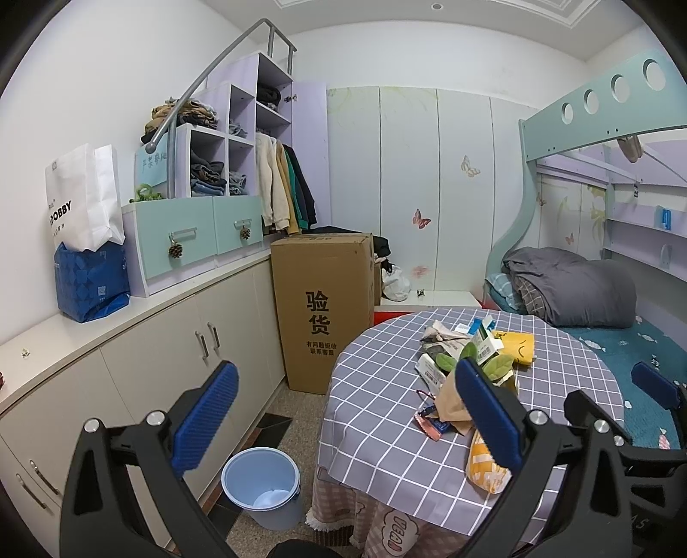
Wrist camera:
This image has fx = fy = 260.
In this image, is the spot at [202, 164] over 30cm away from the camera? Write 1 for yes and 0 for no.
1

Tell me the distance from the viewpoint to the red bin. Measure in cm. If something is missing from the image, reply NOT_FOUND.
NOT_FOUND

